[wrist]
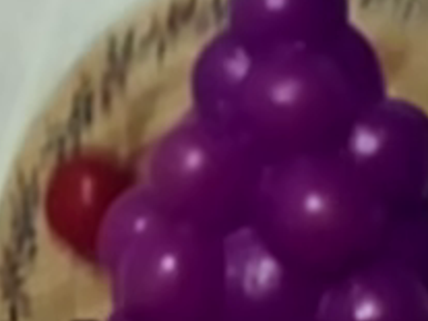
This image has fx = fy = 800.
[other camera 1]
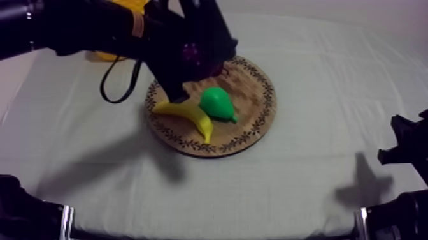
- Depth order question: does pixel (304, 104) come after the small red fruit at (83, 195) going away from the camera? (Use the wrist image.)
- No.
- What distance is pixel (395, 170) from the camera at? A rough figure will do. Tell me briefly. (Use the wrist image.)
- That's 12 cm.
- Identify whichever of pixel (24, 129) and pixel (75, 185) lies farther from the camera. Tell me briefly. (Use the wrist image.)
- Pixel (24, 129) is more distant.
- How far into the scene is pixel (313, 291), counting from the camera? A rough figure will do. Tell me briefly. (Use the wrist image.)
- Looks like 12 cm.
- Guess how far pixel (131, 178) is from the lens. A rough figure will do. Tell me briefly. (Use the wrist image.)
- Close to 38 cm.
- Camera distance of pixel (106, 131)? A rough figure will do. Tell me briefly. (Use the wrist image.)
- About 42 cm from the camera.
